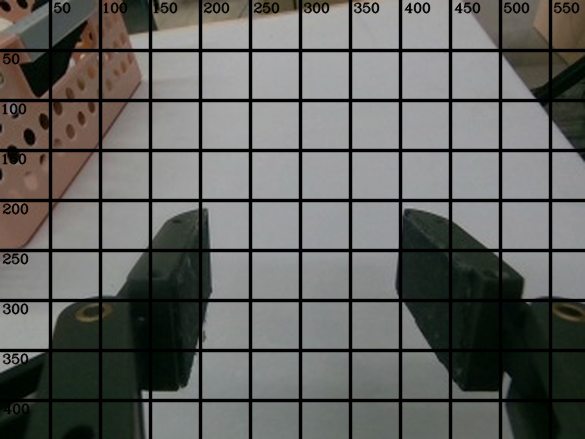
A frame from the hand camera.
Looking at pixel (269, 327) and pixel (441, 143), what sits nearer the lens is pixel (269, 327).
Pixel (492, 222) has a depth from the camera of 16cm.
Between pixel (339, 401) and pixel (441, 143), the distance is 14cm.
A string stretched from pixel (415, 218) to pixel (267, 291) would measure 7cm.
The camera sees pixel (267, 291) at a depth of 15cm.
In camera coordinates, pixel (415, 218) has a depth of 9cm.
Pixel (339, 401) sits 12cm from the camera.
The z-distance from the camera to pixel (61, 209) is 21cm.
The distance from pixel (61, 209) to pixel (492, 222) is 21cm.
